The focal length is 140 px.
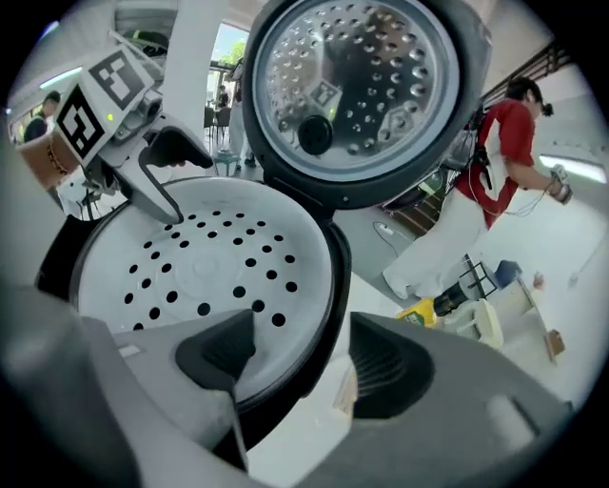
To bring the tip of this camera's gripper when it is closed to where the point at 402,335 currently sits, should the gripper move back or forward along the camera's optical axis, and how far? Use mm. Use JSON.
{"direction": "back", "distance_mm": 59}

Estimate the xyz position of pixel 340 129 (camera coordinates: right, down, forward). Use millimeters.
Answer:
(43, -124, 134)

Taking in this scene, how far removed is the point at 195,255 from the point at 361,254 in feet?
4.582

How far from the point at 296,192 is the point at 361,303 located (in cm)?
29.9

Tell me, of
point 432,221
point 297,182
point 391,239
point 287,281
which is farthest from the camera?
point 432,221

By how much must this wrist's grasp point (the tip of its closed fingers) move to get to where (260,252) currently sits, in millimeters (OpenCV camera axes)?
(-32, -42, 28)

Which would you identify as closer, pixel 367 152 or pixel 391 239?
pixel 367 152

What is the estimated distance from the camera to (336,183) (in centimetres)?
16.4

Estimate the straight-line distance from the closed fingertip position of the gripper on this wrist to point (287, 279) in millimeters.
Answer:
25

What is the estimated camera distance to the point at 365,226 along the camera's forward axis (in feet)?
5.451

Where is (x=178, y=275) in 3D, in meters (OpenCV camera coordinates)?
(-0.116, 0.034, 0.109)

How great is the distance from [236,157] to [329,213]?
0.336 meters

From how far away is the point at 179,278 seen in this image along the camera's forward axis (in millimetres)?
109

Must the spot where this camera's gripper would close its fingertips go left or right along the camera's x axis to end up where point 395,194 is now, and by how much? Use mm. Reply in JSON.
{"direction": "right", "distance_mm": 100}

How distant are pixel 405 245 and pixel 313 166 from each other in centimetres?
194.8

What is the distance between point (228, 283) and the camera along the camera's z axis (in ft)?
0.380

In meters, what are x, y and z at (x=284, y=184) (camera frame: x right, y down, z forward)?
(-0.024, -0.083, 0.205)

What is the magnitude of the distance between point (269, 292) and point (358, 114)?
0.193 m

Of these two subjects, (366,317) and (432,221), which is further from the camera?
(432,221)

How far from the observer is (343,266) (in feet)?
0.492

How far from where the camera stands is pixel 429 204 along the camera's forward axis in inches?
76.74

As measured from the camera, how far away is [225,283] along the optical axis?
0.115 metres

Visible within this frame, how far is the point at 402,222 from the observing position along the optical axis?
1.924 meters

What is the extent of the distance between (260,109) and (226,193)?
0.139 meters

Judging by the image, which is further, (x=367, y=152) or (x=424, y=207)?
(x=424, y=207)

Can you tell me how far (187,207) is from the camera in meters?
0.163

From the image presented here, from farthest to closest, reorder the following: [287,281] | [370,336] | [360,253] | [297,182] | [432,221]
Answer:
1. [432,221]
2. [360,253]
3. [297,182]
4. [287,281]
5. [370,336]
